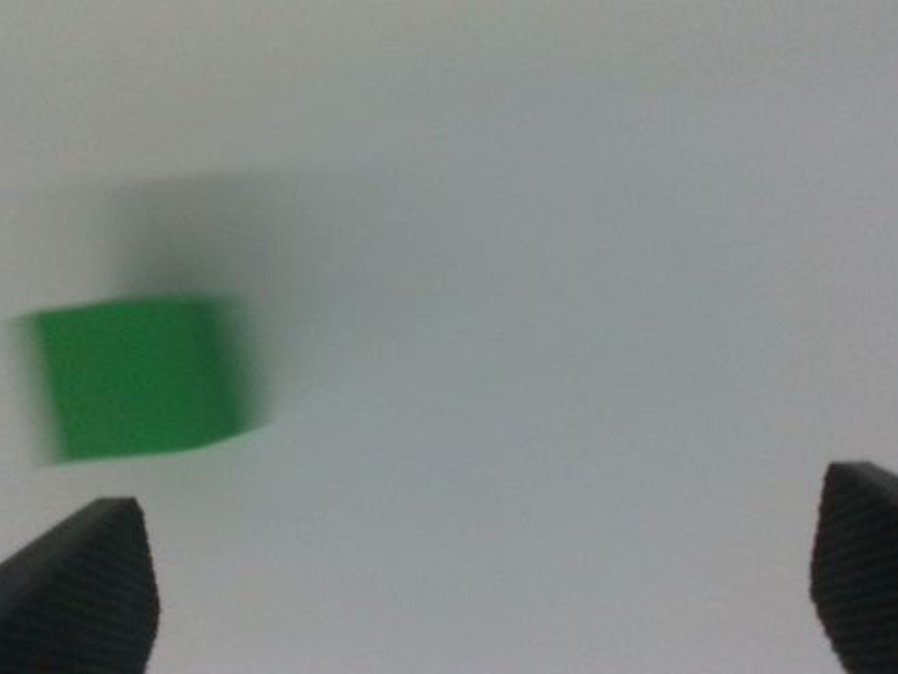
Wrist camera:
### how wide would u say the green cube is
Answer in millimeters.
Roughly 61 mm.

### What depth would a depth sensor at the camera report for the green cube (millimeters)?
Roughly 254 mm.

